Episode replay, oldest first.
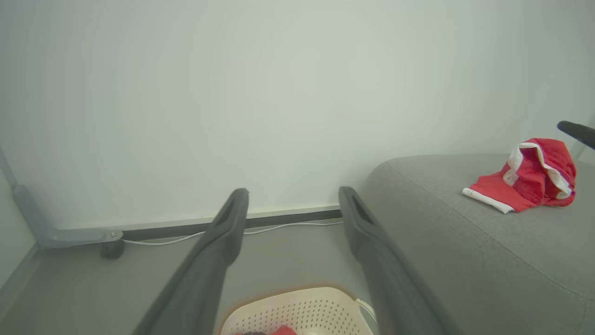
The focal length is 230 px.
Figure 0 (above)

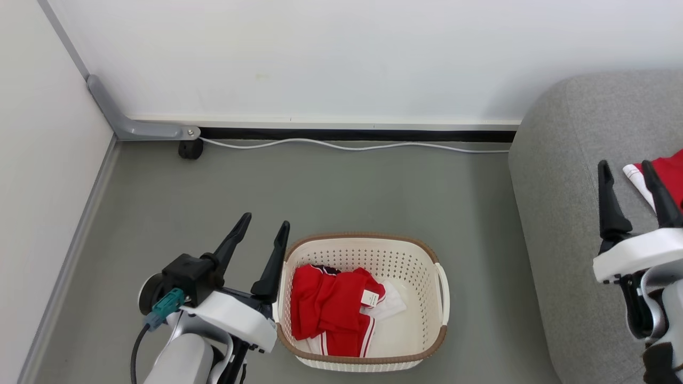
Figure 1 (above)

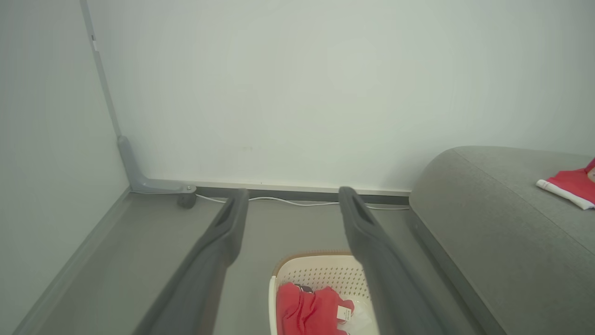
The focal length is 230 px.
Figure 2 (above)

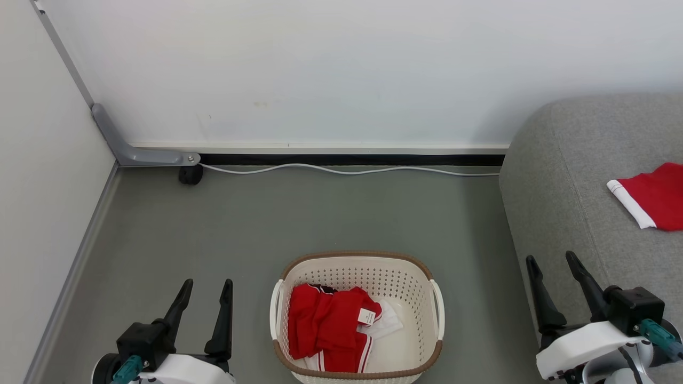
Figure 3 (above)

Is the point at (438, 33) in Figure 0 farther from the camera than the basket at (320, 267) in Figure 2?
yes
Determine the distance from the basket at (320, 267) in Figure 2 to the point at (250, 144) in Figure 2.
45.3 centimeters
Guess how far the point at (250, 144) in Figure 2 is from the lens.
76.9 centimeters
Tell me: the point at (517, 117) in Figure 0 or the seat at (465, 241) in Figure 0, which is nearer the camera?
the seat at (465, 241) in Figure 0
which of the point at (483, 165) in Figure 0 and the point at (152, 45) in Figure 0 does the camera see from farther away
the point at (483, 165) in Figure 0
